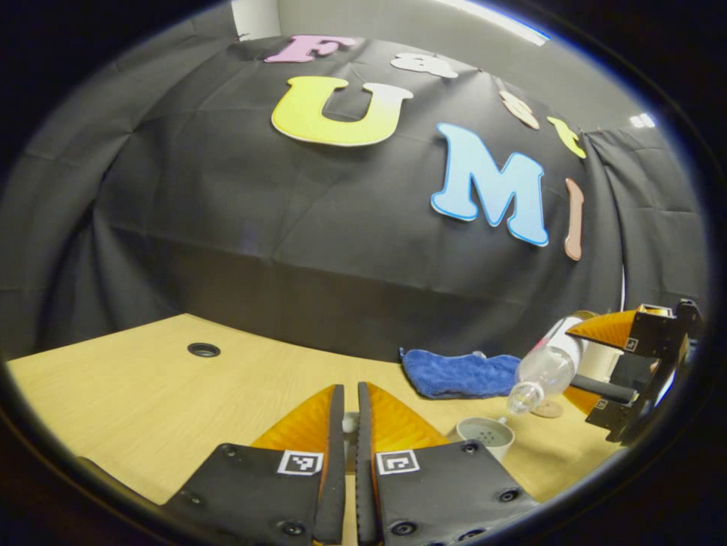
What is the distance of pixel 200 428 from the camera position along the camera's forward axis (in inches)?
5.98

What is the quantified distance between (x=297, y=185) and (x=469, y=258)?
1.412ft

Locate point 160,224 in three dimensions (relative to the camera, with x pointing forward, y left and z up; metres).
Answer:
(0.417, 0.483, 0.136)

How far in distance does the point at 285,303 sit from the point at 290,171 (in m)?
0.33

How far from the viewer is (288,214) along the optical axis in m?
0.47

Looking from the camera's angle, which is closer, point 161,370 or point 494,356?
point 161,370

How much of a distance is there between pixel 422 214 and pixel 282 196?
30.8cm

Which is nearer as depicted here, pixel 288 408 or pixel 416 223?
pixel 288 408

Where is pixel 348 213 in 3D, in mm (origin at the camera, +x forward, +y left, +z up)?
(493, 30, 142)

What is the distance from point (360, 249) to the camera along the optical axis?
0.50 meters

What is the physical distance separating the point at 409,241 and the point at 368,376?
0.32 metres

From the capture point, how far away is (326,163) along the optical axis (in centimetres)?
48.3

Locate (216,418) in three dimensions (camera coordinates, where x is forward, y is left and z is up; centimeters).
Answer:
(18.1, 15.7, -18.1)

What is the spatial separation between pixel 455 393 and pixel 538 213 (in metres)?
0.59

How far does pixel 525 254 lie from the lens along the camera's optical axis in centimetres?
55.4

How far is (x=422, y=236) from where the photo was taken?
516 millimetres

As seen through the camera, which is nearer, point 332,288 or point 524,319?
point 332,288

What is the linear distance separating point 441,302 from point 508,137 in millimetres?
649

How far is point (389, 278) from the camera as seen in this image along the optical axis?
1.660 feet

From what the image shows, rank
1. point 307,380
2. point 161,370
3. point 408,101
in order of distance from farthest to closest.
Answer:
point 408,101 > point 307,380 > point 161,370

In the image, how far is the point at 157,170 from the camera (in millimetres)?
405

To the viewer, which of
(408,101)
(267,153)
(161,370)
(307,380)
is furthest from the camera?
(408,101)

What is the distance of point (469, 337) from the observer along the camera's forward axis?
1.792 feet
